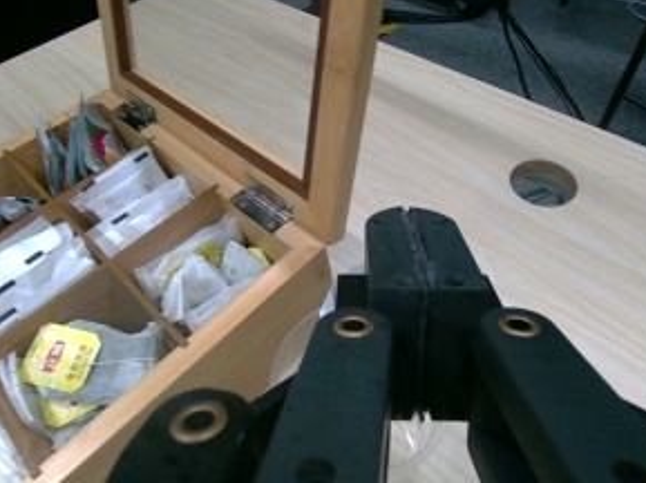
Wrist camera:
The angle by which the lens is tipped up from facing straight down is 38°.
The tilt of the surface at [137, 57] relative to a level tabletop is 71°.
